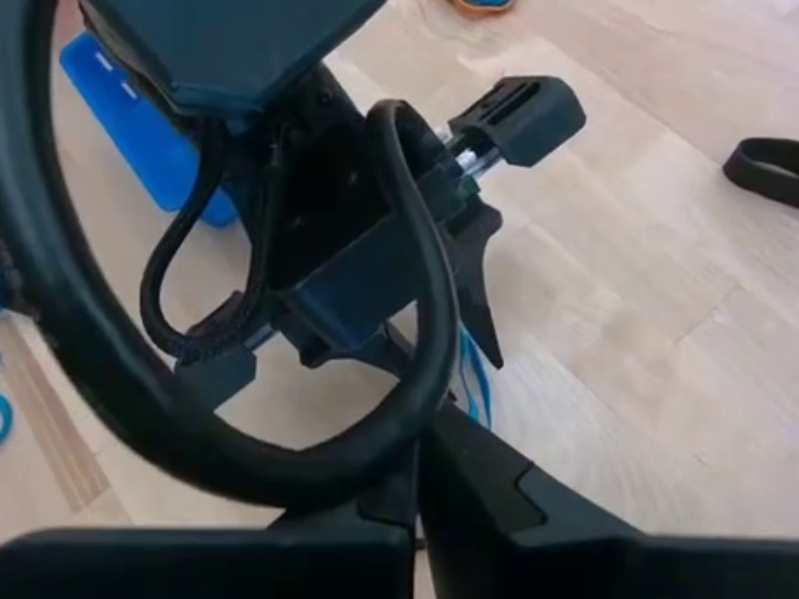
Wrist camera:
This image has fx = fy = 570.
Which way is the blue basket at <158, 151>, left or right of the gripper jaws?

left

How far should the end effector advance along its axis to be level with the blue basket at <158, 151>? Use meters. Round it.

0.23

